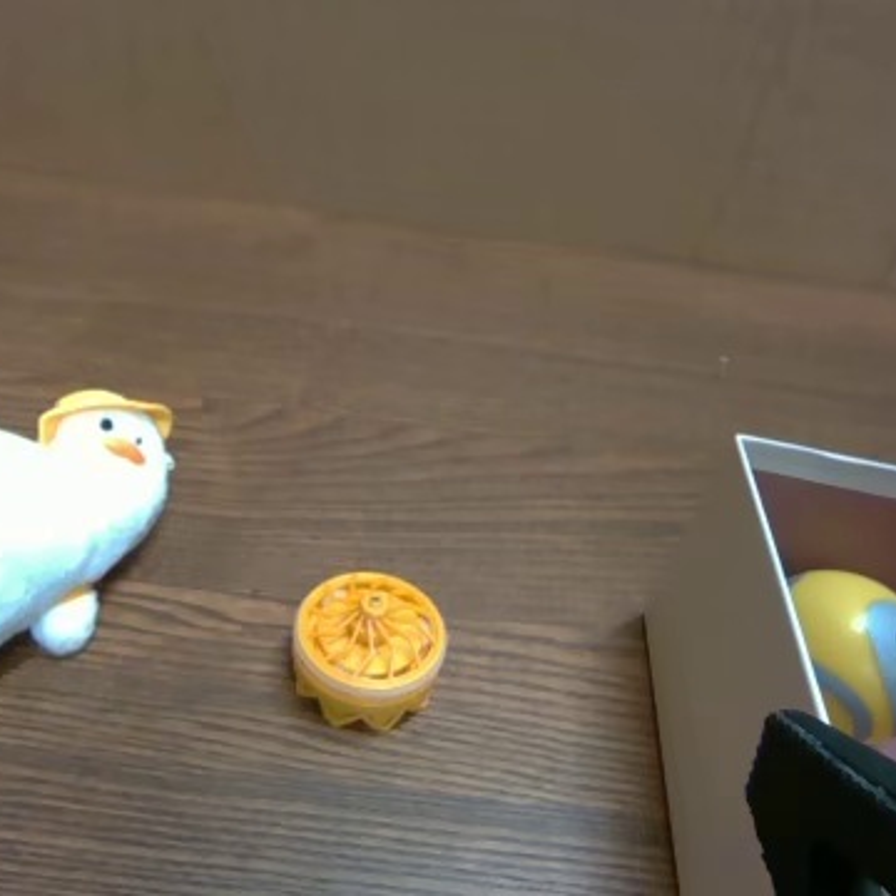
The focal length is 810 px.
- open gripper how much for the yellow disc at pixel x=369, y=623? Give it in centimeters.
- 5.0cm
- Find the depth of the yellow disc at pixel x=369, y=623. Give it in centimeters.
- 27.5cm
